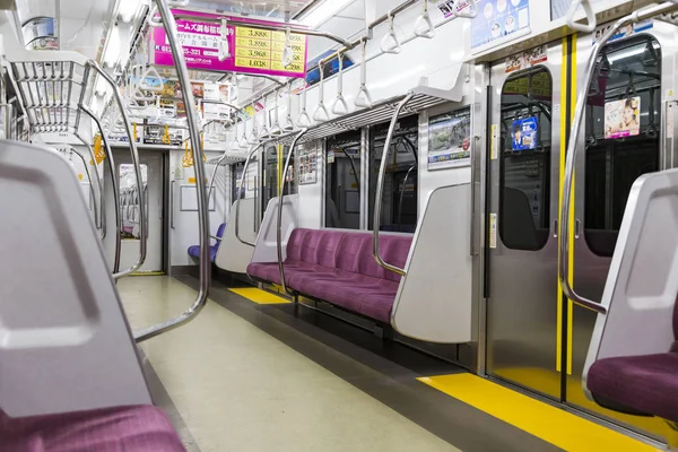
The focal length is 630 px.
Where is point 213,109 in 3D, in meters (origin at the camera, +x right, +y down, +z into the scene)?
(-1.69, -1.57, 8.47)

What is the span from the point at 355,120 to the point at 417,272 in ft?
7.11

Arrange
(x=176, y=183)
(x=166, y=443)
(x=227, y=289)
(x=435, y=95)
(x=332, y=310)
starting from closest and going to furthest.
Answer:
(x=166, y=443)
(x=435, y=95)
(x=332, y=310)
(x=227, y=289)
(x=176, y=183)

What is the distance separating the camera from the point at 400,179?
5.61 m

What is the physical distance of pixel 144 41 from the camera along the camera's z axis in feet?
18.8

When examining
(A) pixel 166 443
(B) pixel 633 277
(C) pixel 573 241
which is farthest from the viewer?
(C) pixel 573 241

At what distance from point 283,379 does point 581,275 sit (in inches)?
79.0

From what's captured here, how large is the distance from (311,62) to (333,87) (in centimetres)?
308

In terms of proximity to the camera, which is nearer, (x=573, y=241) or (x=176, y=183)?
(x=573, y=241)

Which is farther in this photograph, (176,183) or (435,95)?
(176,183)

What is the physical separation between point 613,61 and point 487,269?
5.22 feet

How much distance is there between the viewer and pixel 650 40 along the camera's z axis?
324 centimetres

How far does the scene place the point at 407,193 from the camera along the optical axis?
217 inches

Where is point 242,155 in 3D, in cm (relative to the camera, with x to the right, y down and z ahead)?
(-142, -104, 931)

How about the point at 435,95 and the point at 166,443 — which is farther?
the point at 435,95

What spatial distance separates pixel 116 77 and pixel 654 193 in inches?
301

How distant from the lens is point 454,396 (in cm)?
382

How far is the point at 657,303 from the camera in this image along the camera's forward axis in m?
2.42

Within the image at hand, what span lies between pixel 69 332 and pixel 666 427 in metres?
2.73

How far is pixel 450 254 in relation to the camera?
4.39 meters

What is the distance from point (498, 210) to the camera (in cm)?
425

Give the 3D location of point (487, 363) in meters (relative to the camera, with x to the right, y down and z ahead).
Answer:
(1.02, 0.94, 4.34)

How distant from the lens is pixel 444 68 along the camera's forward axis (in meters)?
4.89
